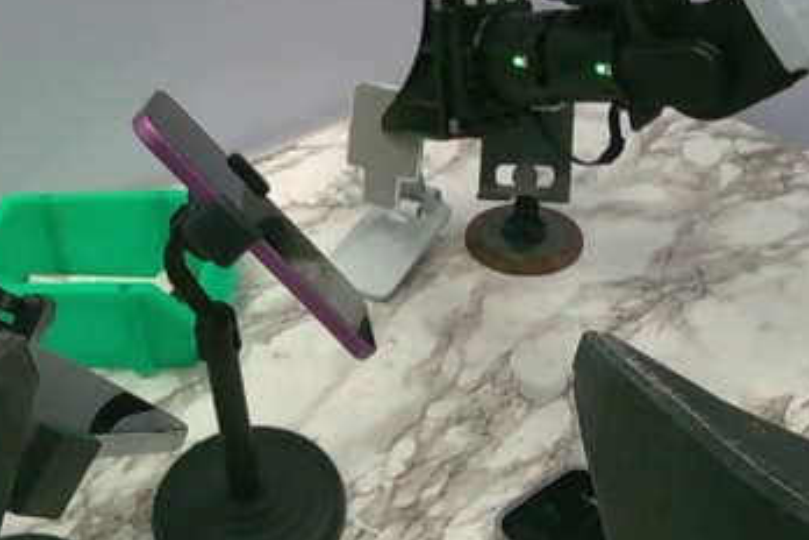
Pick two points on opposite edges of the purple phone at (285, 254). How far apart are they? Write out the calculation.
Real span ≈ 14.7 cm
Endpoints: (144, 107), (376, 349)
Span in the image = √((376 − 144)² + (349 − 107)²) = 335 px
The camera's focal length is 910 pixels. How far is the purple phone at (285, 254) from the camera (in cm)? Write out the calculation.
Distance from the camera = focal length × real span ÷ span in the image = 910 × 14.7 ÷ 335 = 39.9 cm
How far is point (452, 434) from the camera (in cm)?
57.5
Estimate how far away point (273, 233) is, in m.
0.403
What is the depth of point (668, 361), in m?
0.615
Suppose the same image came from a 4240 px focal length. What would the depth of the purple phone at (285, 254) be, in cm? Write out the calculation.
Distance from the camera = focal length × real span ÷ span in the image = 4240 × 14.7 ÷ 335 = 186.1 cm
